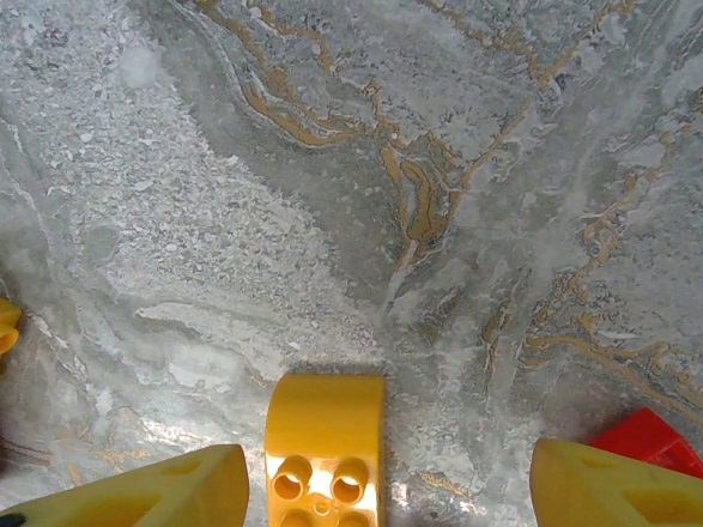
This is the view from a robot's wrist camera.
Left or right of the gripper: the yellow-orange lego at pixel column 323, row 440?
Left.
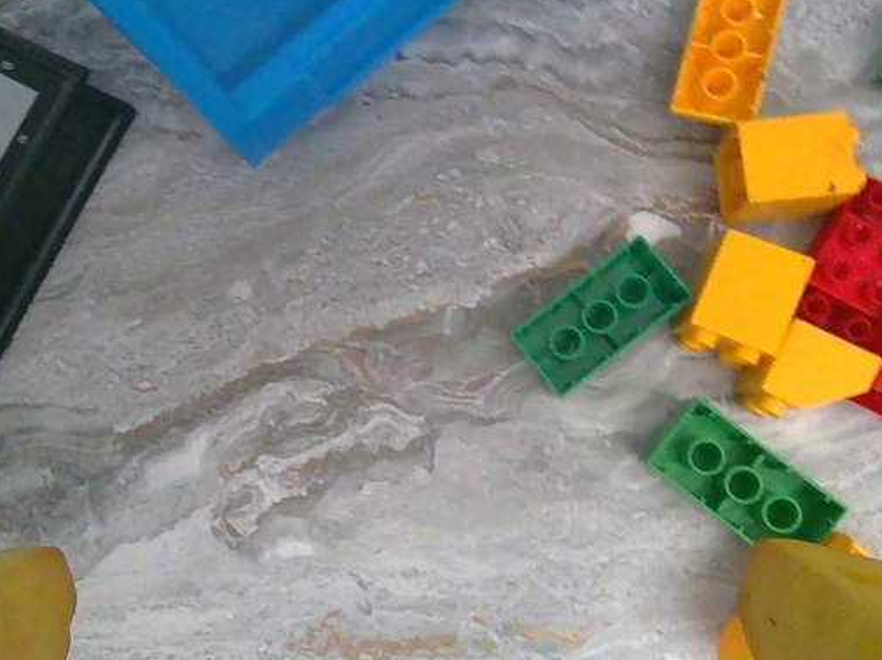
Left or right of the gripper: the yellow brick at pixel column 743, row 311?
Right.
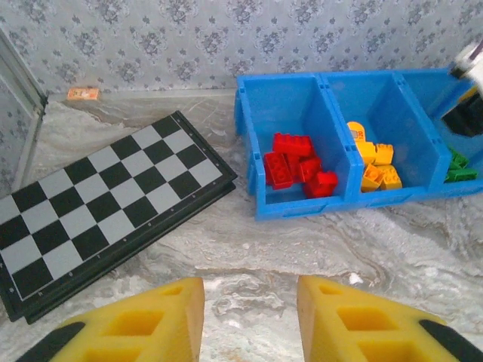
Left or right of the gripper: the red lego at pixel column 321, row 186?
Right.
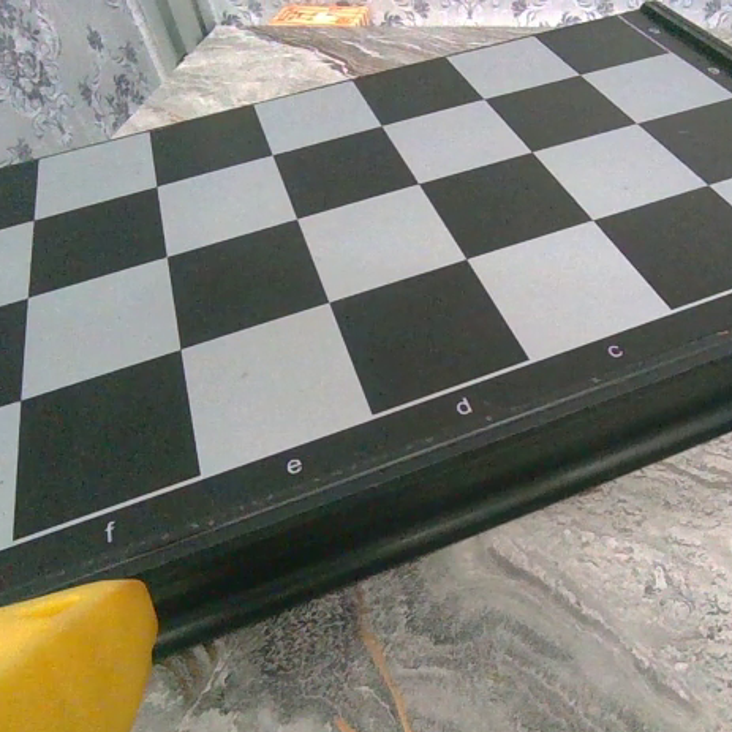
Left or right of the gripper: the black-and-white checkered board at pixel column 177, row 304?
Left.
